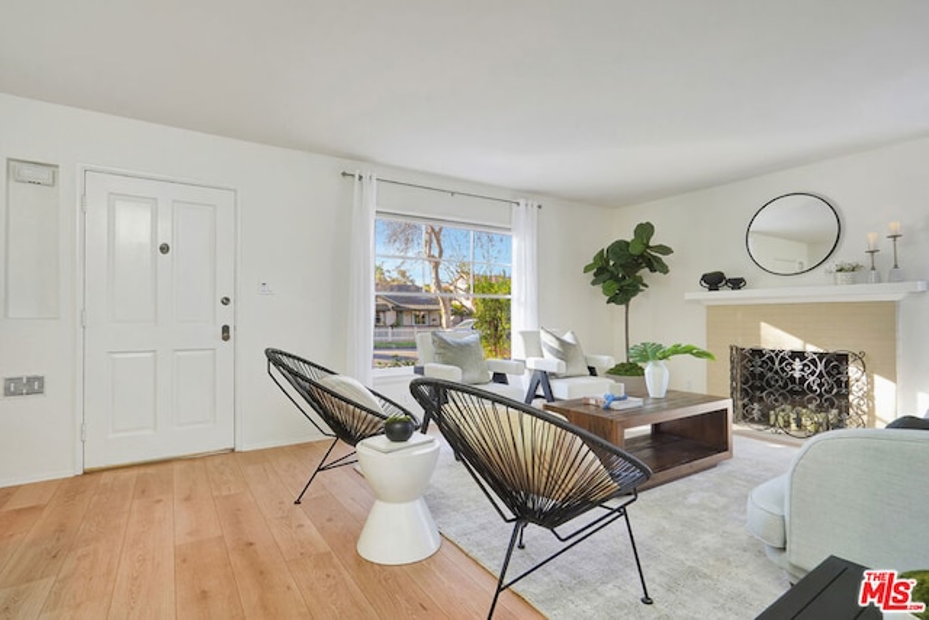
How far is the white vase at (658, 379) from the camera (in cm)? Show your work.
Edges: (656, 360), (656, 399)
Physical size: about 26.2 cm
Size in the image = 399 - 360 = 39 px
Focal length: about 470 px
Distance = focal length * physical size / size in the image = 470 * 26.2 / 39 = 315.7 cm
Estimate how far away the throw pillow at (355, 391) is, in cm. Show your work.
Edges: (320, 378), (382, 411)
Physical size: about 34.5 cm
Size in the image = sqrt((382 - 320)^2 + (411 - 378)^2) = 70 px
Distance = focal length * physical size / size in the image = 470 * 34.5 / 70 = 231.6 cm
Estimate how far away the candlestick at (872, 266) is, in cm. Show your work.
Edges: (872, 249), (873, 283)
Physical size: about 26.8 cm
Size in the image = sqrt((873 - 872)^2 + (283 - 249)^2) = 34 px
Distance = focal length * physical size / size in the image = 470 * 26.8 / 34 = 370.5 cm
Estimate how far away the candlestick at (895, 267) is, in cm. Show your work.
Edges: (894, 234), (895, 281)
Physical size: about 35.9 cm
Size in the image = sqrt((895 - 894)^2 + (281 - 234)^2) = 47 px
Distance = focal length * physical size / size in the image = 470 * 35.9 / 47 = 359.0 cm
